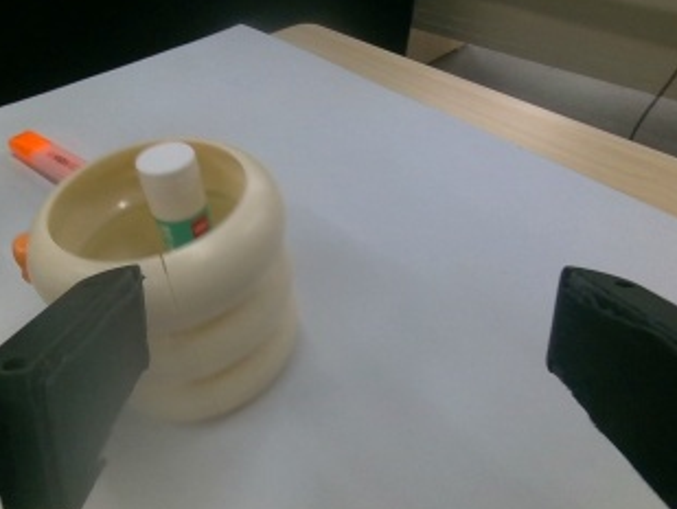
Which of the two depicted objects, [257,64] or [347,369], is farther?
[257,64]

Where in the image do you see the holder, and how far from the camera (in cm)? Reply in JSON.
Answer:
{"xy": [189, 290], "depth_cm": 15.7}

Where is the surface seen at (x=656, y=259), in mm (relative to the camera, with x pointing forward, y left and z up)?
(283, -180, -3)

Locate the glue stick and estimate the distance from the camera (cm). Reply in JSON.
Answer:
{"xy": [171, 191], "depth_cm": 18.1}

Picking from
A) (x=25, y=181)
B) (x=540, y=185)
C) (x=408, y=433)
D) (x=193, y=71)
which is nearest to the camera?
(x=408, y=433)

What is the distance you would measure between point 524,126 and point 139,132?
34.0cm

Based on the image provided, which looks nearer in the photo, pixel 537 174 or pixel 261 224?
pixel 261 224

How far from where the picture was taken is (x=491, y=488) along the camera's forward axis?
7.68 inches

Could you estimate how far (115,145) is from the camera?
0.392 m

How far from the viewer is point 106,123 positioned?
42.0 cm

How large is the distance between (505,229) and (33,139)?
0.371 metres

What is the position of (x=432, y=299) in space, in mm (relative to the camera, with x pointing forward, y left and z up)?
(266, -51, -25)

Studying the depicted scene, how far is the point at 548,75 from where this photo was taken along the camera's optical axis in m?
1.628

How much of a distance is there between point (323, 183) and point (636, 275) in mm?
199

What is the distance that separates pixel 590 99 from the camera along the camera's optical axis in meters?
1.515

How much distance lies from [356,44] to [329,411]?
0.485m

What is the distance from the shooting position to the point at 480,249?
29.3 centimetres

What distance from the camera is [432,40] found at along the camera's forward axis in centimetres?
191.8

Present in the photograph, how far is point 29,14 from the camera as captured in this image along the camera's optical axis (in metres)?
0.647
